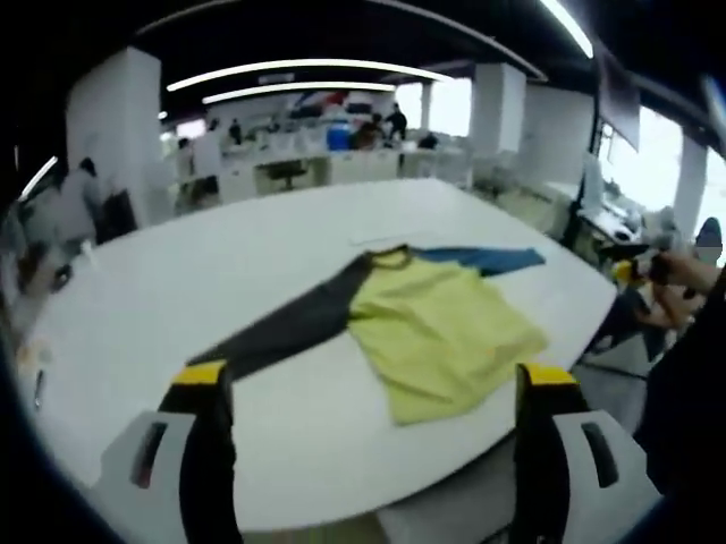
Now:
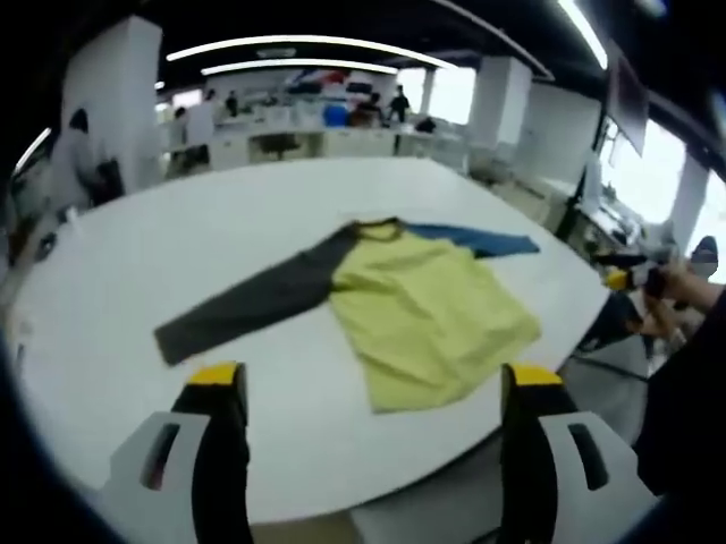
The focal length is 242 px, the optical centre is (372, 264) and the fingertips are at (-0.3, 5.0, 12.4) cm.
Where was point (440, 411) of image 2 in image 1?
[455, 421]
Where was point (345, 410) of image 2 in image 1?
[367, 425]
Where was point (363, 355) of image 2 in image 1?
[382, 376]
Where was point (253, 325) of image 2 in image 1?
[279, 356]
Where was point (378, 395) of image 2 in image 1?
[398, 410]
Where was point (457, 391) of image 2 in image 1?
[470, 403]
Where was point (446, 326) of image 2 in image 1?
[457, 345]
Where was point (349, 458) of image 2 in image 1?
[374, 465]
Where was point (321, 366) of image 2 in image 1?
[345, 388]
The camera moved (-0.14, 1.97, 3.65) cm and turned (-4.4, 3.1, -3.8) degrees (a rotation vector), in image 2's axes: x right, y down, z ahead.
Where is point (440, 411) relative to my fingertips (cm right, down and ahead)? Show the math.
In image 1: (455, 421)
Lens distortion: too large to triangulate
Depth by eye: about 25.4 cm
Right of the camera: about 8.6 cm
Down from the camera: about 18.5 cm
From the fingertips = (right, down, depth) - fingertips = (8.6, 18.5, 25.4) - (-0.3, 5.0, 12.4) = (8.9, 13.5, 13.0) cm
Between the fingers? no
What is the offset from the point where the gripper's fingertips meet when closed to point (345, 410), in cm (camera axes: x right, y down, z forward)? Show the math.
In image 1: (367, 425)
Lens distortion: too large to triangulate
Depth by eye: about 24.7 cm
Right of the camera: about -3.2 cm
Down from the camera: about 17.3 cm
From the fingertips = (right, down, depth) - fingertips = (-3.2, 17.3, 24.7) - (-0.3, 5.0, 12.4) = (-2.9, 12.3, 12.3) cm
Between the fingers? no
